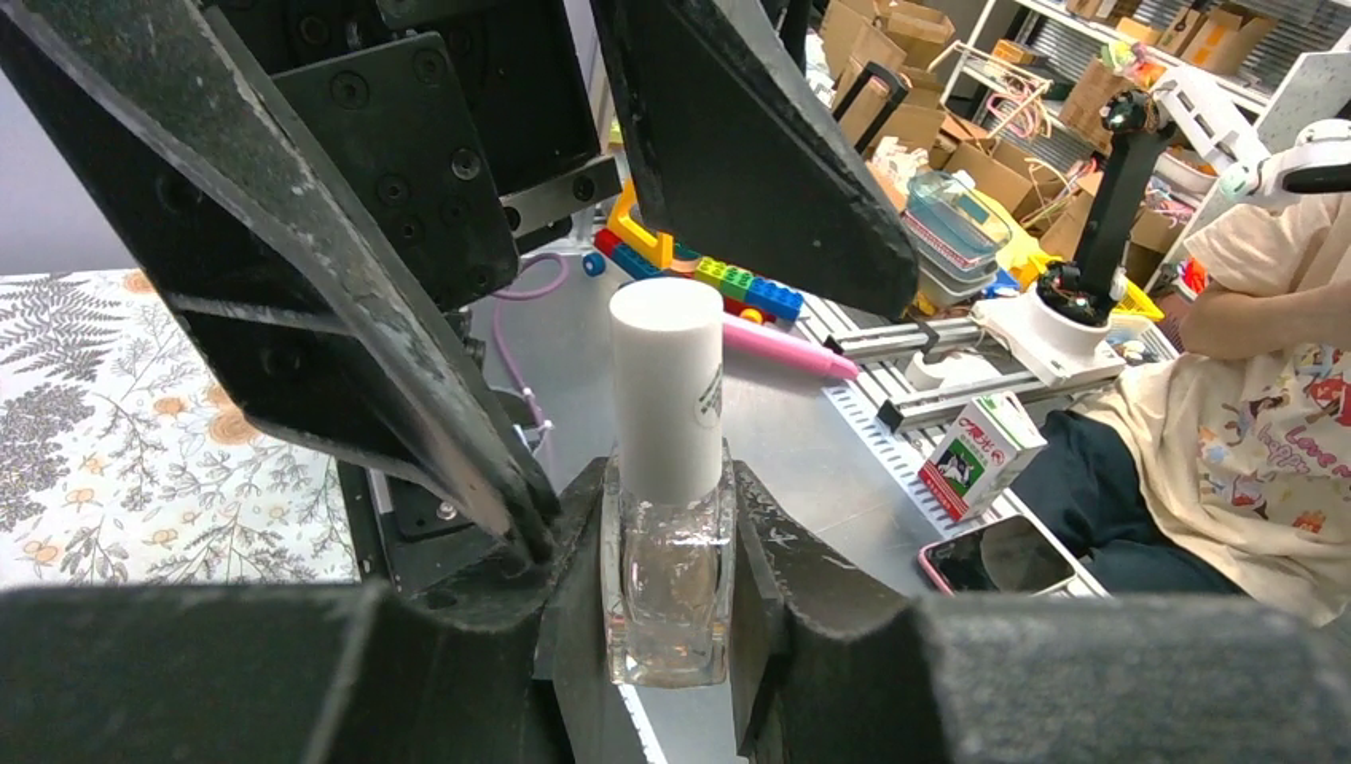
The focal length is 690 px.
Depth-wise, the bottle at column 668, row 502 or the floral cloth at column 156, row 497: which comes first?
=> bottle
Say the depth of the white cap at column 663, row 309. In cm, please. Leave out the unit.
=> 9.3
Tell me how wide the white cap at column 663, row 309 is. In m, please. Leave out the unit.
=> 0.015
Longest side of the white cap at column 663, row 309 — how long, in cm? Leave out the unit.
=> 3.3
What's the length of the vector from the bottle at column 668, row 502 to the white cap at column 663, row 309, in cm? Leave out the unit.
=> 3.0
